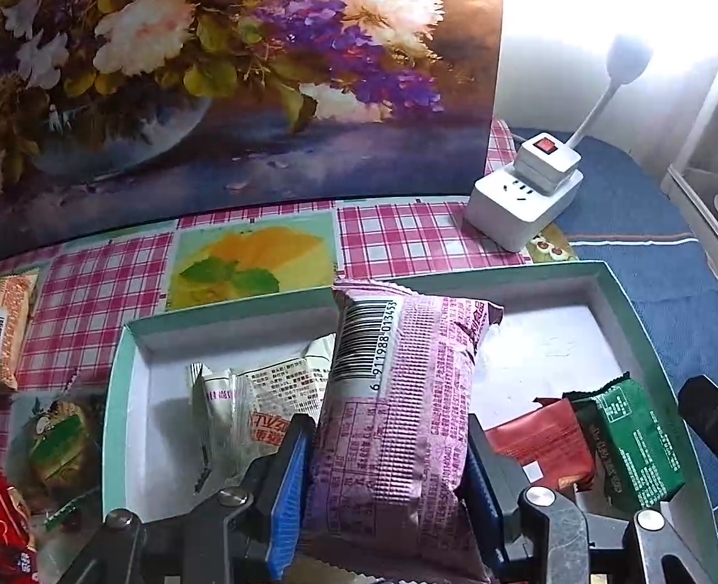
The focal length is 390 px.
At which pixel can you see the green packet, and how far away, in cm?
(634, 446), 14.4 cm

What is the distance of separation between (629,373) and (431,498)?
164mm

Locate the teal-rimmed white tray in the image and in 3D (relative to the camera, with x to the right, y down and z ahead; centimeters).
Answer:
(232, 326), at (-6.9, 1.8, 20.0)

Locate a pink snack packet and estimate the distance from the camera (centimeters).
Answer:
[393, 446], 9.1 centimeters

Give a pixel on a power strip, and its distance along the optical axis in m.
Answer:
(522, 194), 0.248 m

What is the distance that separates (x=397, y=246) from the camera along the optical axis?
0.26m

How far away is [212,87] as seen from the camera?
221 millimetres

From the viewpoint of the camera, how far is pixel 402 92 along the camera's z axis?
0.24 m

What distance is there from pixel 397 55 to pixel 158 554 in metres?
0.28

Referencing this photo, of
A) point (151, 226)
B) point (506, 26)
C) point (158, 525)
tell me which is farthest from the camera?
point (506, 26)

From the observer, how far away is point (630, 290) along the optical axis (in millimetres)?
239

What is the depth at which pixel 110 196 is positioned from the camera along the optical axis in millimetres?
255

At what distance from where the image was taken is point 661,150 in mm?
379

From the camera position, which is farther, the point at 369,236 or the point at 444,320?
the point at 369,236

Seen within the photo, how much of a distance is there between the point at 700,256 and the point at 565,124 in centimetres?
21.5

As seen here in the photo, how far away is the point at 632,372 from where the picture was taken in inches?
7.47

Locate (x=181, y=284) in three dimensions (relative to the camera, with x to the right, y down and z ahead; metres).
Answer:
(-0.119, -0.007, 0.239)

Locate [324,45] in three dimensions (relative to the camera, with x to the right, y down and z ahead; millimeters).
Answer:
(-24, -161, 213)

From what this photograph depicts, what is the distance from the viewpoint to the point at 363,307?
5.09 inches

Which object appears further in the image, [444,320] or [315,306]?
[315,306]

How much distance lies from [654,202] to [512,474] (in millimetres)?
384
